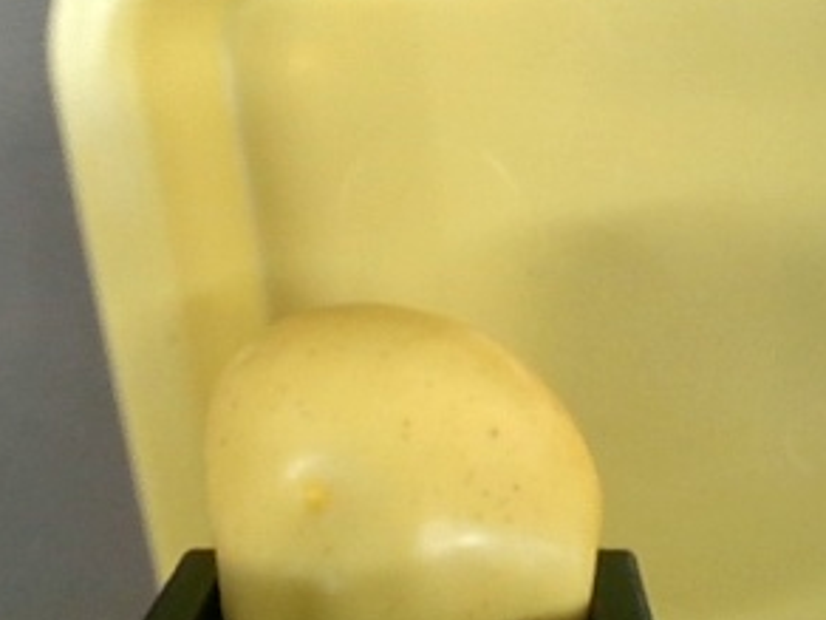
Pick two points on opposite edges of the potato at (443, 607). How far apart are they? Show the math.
Physical size ≈ 4.5 cm
Endpoints: (224, 607), (586, 607)
Size in the image = 586 − 224 = 362 px
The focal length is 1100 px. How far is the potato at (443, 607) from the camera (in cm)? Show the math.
Distance from the camera = focal length × physical size / size in the image = 1100 × 4.5 / 362 = 13.7 cm
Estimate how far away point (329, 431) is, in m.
0.132
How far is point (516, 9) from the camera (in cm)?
20.8
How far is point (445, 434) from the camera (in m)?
0.133
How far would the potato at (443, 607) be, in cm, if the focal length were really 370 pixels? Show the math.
Distance from the camera = focal length × physical size / size in the image = 370 × 4.5 / 362 = 4.6 cm
